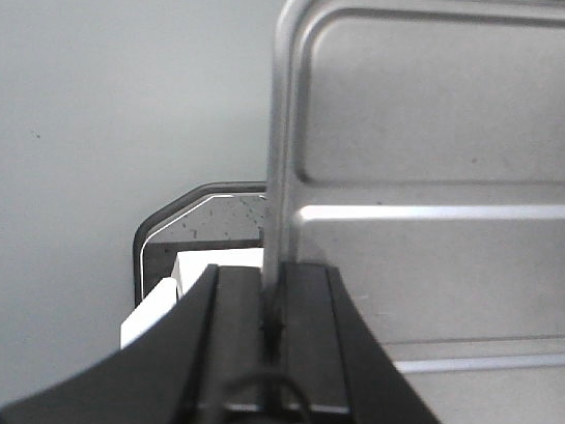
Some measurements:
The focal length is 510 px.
Which object, point (234, 106) or point (375, 404), has more distance to the camera?
Point (234, 106) lies farther out.
Could you estimate how far point (556, 375) is from the camera? Round it.
15 cm or so.
Please determine how far apart point (556, 375) and point (234, 106) are. Round it.
Straight line: 87 cm.
Let me know the depth of point (453, 128). Round it.
Its depth is about 11 cm.
What distance separates point (97, 11) from the camera? Round it.
Estimated at 87 cm.
Estimate how far point (453, 128) lies from point (97, 11) in the physical scene. Round it.
That's roughly 90 cm.
Depth of point (484, 97) from the viewer? Round it.
I'd estimate 11 cm.
